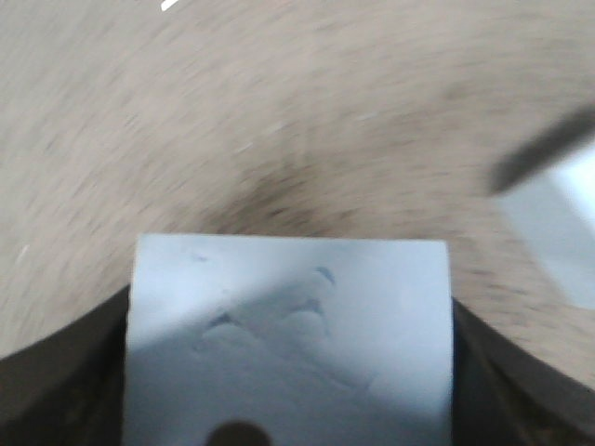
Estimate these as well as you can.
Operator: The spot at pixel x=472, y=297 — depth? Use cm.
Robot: Approx. 20.3 cm.
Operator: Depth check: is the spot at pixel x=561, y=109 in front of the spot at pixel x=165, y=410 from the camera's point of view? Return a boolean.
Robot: False
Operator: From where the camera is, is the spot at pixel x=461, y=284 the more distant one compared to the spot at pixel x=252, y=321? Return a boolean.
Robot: True
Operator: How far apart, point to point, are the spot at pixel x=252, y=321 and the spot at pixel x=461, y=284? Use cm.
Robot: Approx. 14.6 cm.
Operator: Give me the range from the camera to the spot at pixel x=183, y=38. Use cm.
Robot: Approx. 23.1 cm.
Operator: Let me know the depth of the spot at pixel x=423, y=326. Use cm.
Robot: Approx. 8.6 cm.
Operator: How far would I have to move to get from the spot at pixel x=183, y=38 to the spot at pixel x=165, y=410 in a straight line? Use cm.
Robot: Approx. 19.4 cm.
